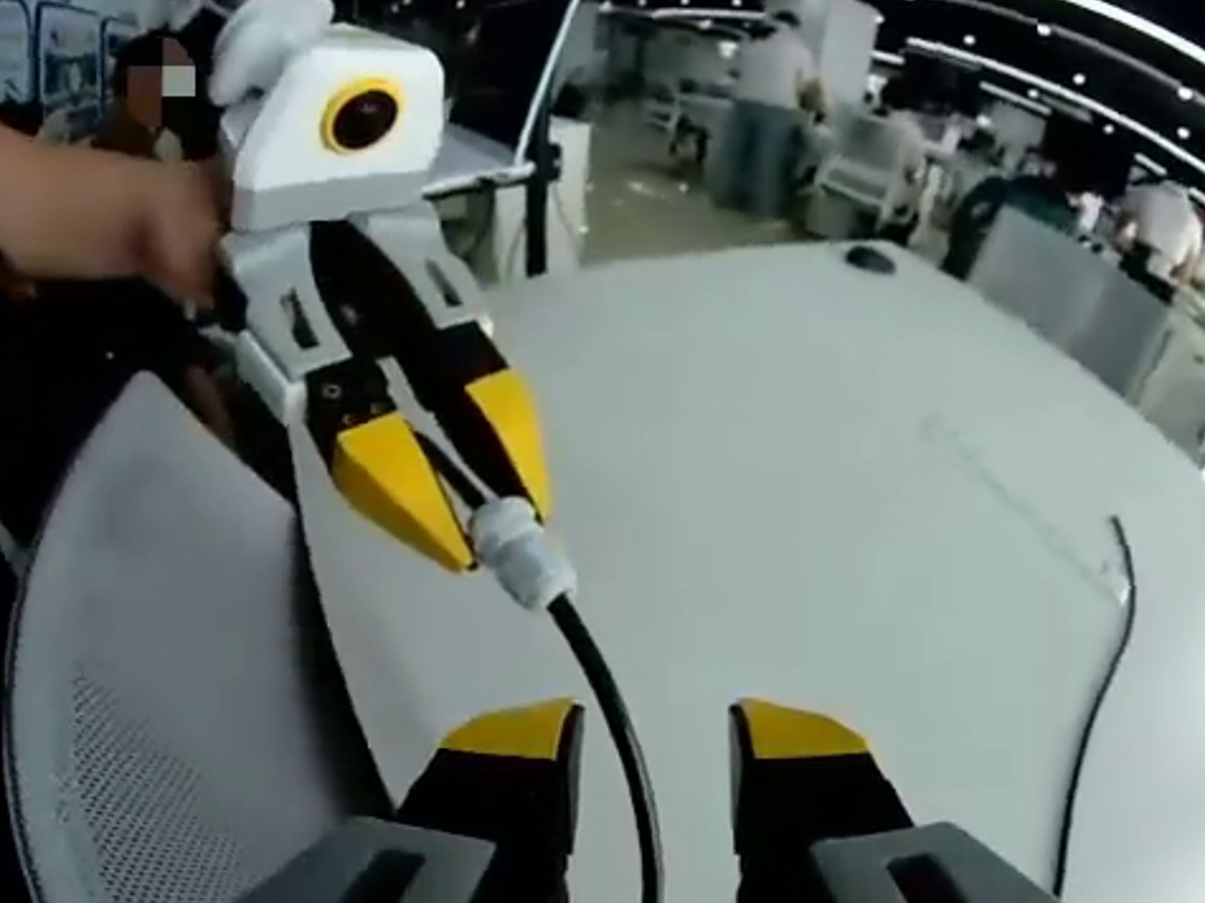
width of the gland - 18 mm.
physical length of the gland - 30 mm.
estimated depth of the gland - 131 mm.
